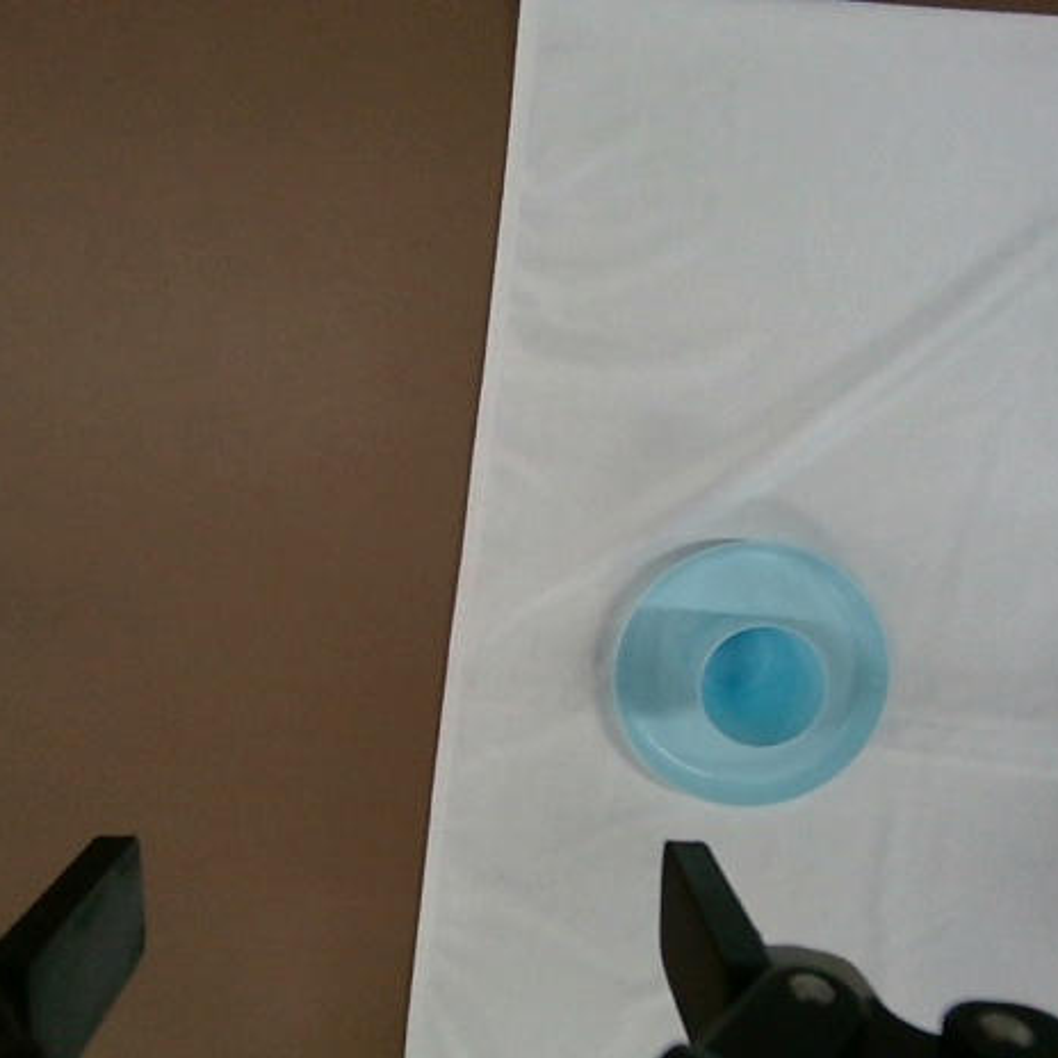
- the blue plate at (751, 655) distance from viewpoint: 597 mm.
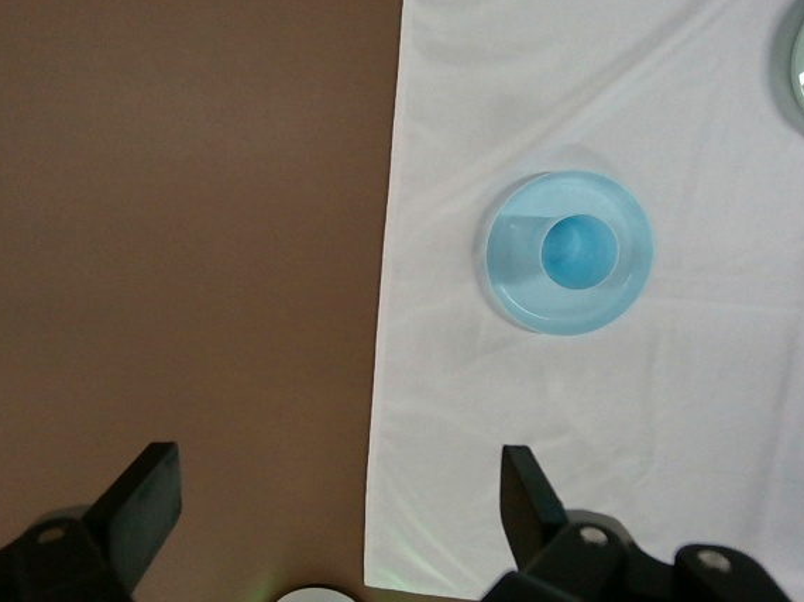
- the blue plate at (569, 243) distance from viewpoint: 603 mm.
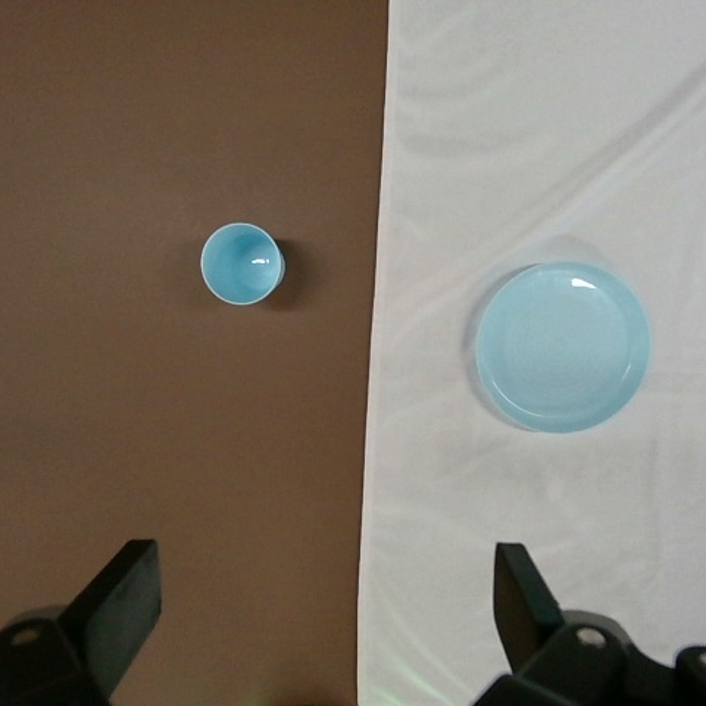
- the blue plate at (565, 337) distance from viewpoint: 612 mm.
